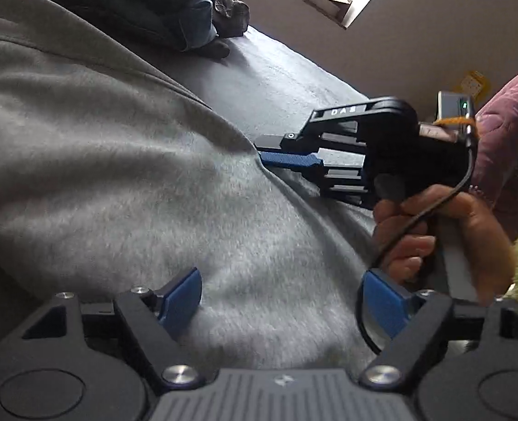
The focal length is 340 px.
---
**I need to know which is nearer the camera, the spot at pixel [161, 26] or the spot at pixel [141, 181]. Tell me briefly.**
Going with the spot at pixel [141, 181].

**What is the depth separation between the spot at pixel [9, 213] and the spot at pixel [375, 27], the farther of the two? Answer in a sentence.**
The spot at pixel [375, 27] is 1.34 m farther back.

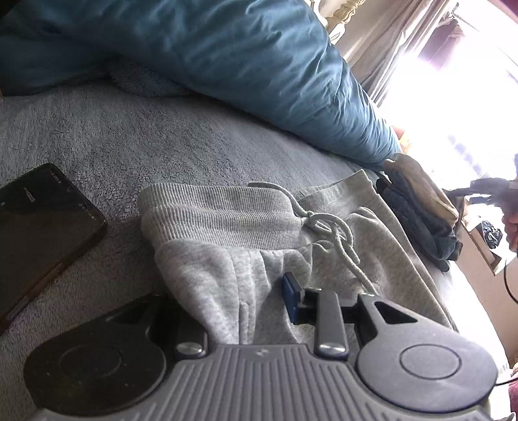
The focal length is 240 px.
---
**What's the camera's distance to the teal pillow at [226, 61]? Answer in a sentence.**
The camera is 0.22 m from the teal pillow at [226, 61].

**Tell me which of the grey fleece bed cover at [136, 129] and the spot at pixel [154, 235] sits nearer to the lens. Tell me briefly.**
The spot at pixel [154, 235].

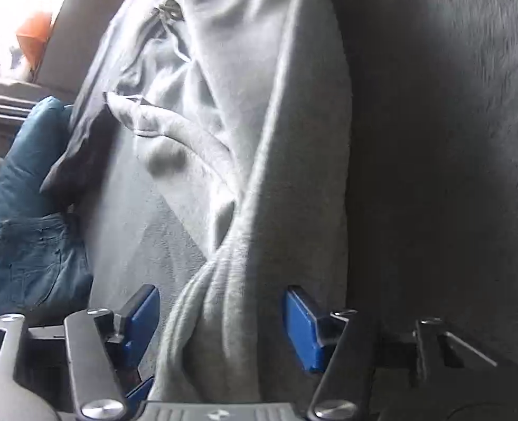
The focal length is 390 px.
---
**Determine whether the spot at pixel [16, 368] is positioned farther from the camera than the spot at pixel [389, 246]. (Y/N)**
N

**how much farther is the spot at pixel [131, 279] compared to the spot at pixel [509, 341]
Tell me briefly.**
Looks like 0.29 m.

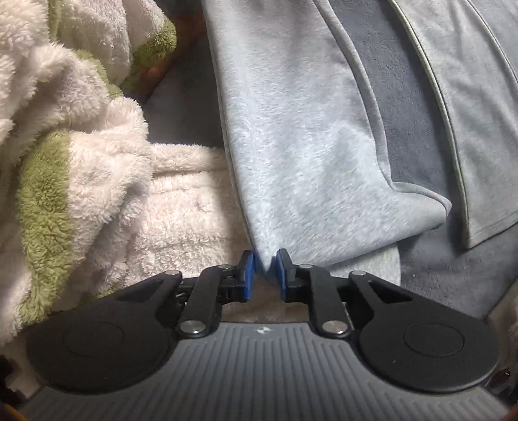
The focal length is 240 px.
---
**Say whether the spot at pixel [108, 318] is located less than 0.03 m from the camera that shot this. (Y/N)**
N

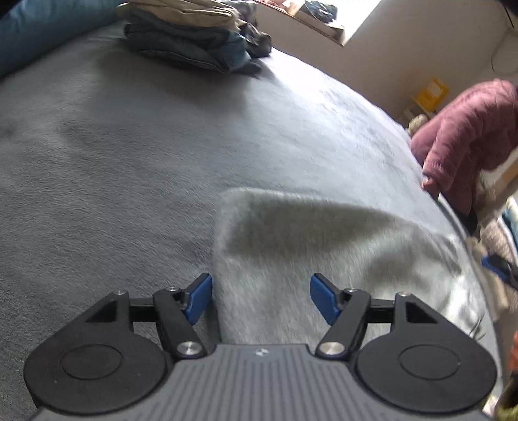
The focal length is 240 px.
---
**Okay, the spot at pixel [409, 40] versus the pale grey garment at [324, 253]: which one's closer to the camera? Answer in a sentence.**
It looks like the pale grey garment at [324, 253] is nearer.

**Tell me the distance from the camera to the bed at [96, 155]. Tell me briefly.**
0.17 m, roughly.

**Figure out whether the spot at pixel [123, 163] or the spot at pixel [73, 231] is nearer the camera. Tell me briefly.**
Should be the spot at pixel [73, 231].

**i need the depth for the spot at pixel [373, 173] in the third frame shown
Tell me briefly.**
Estimated at 0.21 m.

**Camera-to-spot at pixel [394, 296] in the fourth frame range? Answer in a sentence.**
It's roughly 0.08 m from the lens.

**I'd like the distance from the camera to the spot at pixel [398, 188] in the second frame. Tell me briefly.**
Looks like 0.48 m.

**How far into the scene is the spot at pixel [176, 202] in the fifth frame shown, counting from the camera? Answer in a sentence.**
The spot at pixel [176, 202] in the fifth frame shown sits about 0.19 m away.

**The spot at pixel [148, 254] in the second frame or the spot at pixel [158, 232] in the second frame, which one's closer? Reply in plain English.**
Looks like the spot at pixel [158, 232] in the second frame.

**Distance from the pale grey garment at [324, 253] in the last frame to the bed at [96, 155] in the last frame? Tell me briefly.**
Just about 0.21 m.

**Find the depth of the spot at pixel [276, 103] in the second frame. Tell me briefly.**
About 0.32 m from the camera.

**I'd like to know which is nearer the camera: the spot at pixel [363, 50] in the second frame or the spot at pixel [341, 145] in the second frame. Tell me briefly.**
The spot at pixel [341, 145] in the second frame.

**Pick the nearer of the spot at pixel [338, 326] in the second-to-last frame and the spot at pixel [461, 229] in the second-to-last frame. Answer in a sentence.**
Pretty sure it's the spot at pixel [338, 326] in the second-to-last frame.

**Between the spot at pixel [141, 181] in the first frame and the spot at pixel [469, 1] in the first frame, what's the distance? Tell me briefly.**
Around 2.01 m, point to point.

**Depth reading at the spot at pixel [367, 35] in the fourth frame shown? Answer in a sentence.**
The depth is 0.27 m.

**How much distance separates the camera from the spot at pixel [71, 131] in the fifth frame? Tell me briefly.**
0.17 m, roughly.

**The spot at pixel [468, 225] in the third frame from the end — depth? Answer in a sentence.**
It's 0.16 m away.

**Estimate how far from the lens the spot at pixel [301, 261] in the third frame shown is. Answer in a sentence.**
It's about 0.15 m away.

